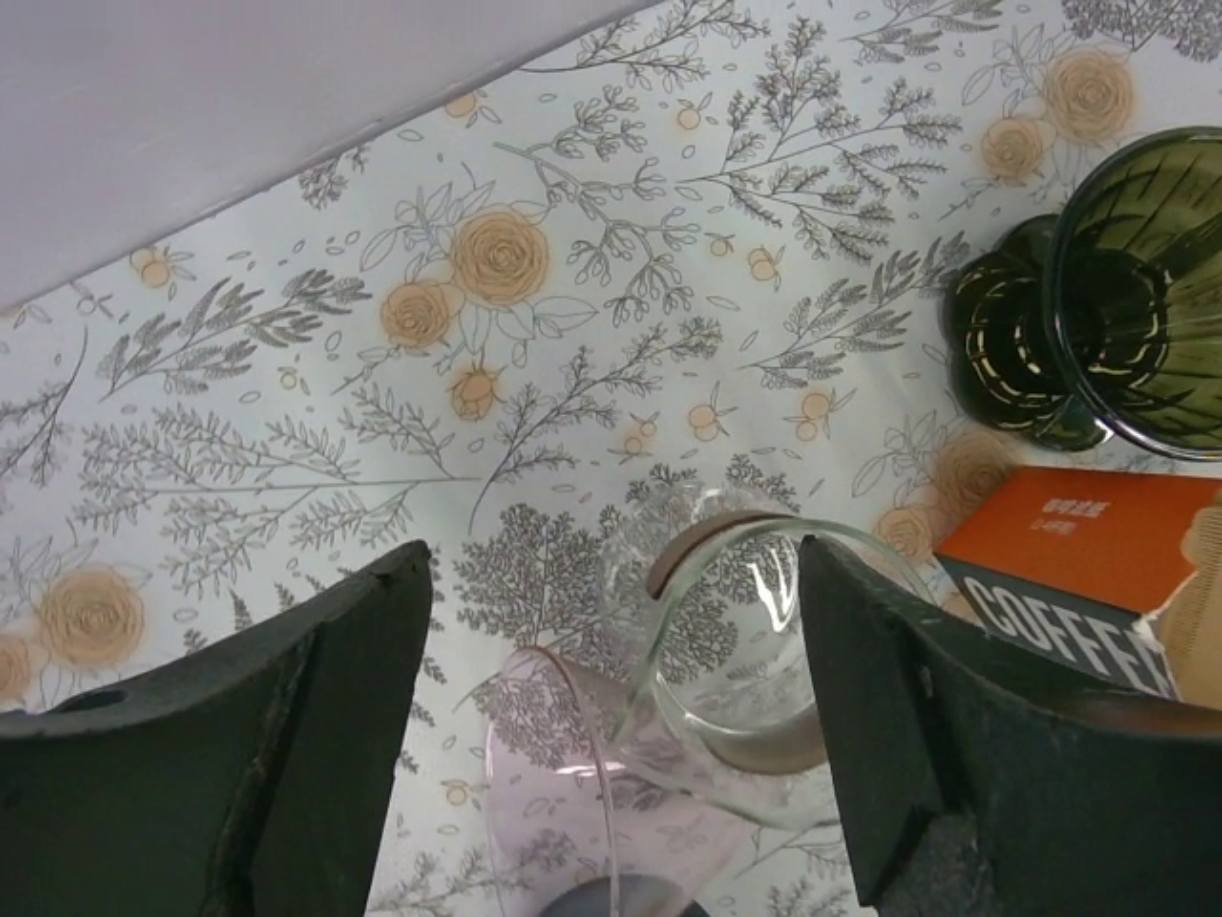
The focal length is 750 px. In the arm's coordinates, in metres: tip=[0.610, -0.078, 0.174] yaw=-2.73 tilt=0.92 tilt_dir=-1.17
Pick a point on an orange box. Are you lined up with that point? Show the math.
Orange box: pixel (1066, 554)
Spot straight below the gripper: (607, 529)
Offset right in the picture ≈ 0.142 m
Offset up in the picture ≈ -0.005 m
Picture right, in the arm's axes = (cos(yaw), sin(yaw)) = (cos(-2.73), sin(-2.73)) = (-0.916, -0.400)
Picture up, in the arm's axes = (-sin(yaw), cos(yaw)) = (0.400, -0.916)
Move = offset right · picture right + offset up · picture up = 0.142 · (-0.916, -0.400) + (-0.005) · (0.400, -0.916) = (-0.132, -0.052) m
New position = tip + move = (0.610, -0.078) + (-0.132, -0.052) = (0.478, -0.130) m
Distance to move = √((-0.132)² + (-0.052)²) = 0.142 m
Lined up (within 0.02 m)? 0.142 ≥ 0.02, so no
